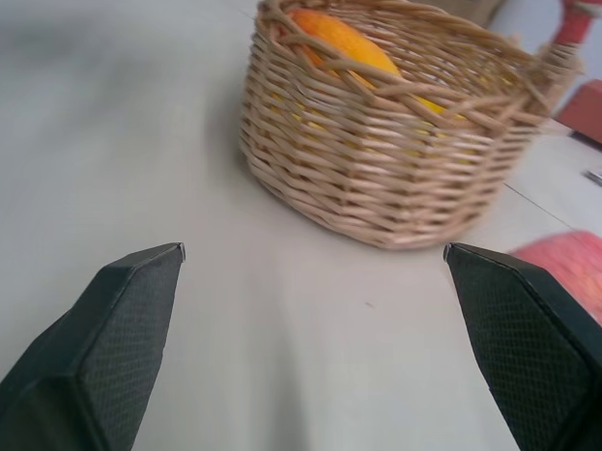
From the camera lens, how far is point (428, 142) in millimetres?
192

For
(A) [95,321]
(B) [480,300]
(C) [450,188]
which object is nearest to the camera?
(A) [95,321]

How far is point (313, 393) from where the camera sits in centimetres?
16.5

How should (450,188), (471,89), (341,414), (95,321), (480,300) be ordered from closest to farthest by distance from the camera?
(95,321)
(480,300)
(341,414)
(450,188)
(471,89)

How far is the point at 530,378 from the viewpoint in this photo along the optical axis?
6.7 centimetres

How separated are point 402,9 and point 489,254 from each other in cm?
30.9

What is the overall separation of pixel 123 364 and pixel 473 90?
1.093 feet

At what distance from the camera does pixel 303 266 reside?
21.8 cm

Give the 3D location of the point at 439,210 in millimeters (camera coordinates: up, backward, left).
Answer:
(9, -230, -83)

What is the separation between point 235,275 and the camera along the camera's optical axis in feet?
0.661

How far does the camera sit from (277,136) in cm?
22.5

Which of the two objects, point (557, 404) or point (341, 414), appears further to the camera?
point (341, 414)

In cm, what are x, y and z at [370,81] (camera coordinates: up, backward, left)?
(6.8, -18.0, -3.3)

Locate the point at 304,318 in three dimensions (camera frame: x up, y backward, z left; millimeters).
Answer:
(-47, -193, -2)

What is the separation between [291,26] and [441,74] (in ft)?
0.608

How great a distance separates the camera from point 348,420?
0.521ft

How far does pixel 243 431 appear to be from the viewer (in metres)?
0.146

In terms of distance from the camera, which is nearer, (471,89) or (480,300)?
(480,300)

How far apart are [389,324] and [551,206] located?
254 mm

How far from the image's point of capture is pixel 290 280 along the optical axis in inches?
8.18

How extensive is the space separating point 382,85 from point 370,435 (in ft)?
0.508

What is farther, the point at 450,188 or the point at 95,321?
the point at 450,188

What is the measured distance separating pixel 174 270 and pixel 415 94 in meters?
0.139
